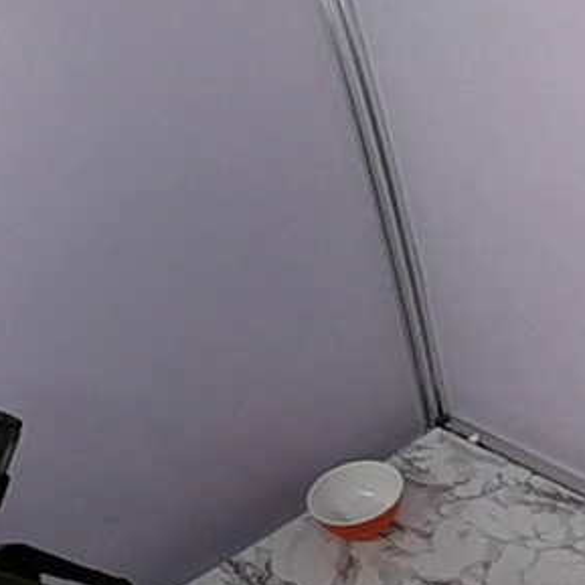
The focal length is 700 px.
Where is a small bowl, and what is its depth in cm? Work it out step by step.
Position in the image: (355, 498)
Endpoints: (308, 500), (399, 500)
Apparent span = 399 - 308 = 91 px
Physical span ≈ 11.1 cm
Depth = focal length · physical span / apparent span = 700 · 11.1 / 91 = 85.4 cm
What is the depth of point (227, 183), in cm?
80.5
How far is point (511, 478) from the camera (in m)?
0.824
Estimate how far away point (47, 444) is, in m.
0.773
